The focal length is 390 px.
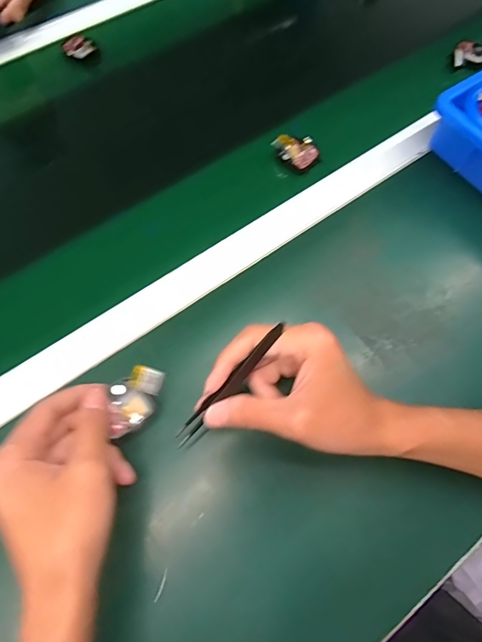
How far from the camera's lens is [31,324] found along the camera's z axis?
32.49 inches

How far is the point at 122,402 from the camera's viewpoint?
0.316 meters

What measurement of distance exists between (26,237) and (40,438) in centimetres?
70.2

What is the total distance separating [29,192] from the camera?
31.90 inches

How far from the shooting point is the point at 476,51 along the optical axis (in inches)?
19.66

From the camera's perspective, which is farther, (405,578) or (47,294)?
(47,294)

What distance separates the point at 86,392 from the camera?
0.298 meters

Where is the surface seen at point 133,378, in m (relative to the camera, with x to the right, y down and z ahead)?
(-0.085, 0.045, 0.309)

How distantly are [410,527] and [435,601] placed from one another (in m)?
0.077

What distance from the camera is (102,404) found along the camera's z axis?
29.9 centimetres

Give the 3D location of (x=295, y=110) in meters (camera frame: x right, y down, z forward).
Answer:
(0.182, -0.709, 1.275)

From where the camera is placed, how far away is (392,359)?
364mm

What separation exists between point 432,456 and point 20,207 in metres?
0.868

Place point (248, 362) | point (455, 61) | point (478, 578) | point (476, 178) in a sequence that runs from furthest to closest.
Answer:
point (478, 578) > point (455, 61) > point (476, 178) > point (248, 362)

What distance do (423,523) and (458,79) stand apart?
1.820ft

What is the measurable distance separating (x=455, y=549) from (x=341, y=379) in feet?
0.756

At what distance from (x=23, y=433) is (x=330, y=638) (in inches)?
12.25

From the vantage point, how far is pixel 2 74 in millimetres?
578

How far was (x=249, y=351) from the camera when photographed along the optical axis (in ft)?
0.885

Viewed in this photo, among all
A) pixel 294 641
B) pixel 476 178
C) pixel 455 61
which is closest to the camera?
pixel 294 641

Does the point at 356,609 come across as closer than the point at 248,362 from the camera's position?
No

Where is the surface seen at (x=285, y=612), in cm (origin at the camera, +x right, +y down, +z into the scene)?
(3.9, 25.7, 35.9)

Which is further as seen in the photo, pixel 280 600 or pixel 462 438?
pixel 280 600
